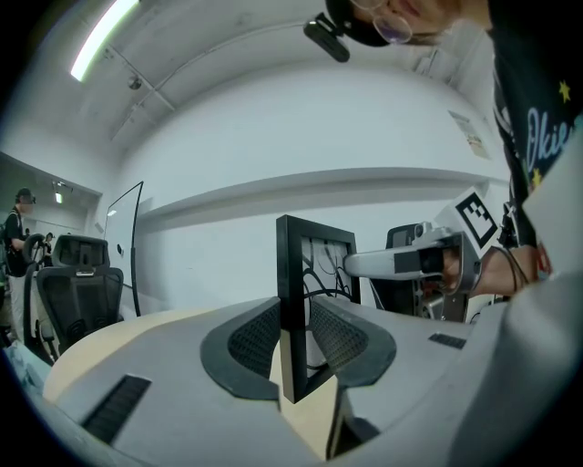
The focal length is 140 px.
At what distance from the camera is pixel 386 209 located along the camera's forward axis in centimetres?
75.6

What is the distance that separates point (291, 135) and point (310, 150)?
0.628ft

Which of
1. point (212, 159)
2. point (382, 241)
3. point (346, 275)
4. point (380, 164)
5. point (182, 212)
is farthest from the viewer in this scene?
point (182, 212)

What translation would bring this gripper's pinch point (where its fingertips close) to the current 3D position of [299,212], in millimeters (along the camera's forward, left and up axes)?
(729, -28, 175)

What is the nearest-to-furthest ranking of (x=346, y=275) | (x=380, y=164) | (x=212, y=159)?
(x=346, y=275) < (x=380, y=164) < (x=212, y=159)

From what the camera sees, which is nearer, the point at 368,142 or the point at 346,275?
the point at 346,275

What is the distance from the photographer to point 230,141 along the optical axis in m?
0.859

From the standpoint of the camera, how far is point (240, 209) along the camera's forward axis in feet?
2.983

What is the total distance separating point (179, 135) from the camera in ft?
3.395

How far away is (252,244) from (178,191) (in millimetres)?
752

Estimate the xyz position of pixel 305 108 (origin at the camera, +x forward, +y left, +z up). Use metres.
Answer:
(0.814, -0.091, 0.925)

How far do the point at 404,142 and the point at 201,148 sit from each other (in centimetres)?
149.7

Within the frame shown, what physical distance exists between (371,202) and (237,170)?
0.862 metres

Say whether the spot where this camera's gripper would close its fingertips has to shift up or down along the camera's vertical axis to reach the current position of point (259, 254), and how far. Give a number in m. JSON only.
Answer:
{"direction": "down", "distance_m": 0.080}

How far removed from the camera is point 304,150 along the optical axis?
0.739 metres

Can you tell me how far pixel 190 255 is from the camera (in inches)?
36.65

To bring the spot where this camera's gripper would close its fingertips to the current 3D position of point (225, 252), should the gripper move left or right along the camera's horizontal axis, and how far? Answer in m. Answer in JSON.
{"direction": "left", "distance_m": 0.473}

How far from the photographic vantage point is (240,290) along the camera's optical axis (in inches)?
32.50

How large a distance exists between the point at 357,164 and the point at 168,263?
163.9cm

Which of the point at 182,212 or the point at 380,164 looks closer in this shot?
the point at 380,164

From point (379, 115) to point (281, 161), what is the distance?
815 mm

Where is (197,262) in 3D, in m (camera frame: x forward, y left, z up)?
(0.913, 0.731, -0.225)

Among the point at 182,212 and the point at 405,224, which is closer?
the point at 405,224

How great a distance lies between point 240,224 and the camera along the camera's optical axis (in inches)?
35.15

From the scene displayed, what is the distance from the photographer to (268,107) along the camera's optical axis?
2.876 ft

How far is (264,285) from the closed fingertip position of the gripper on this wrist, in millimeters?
769

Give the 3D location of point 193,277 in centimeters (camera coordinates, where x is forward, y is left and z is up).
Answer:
(90.1, 77.1, -34.9)
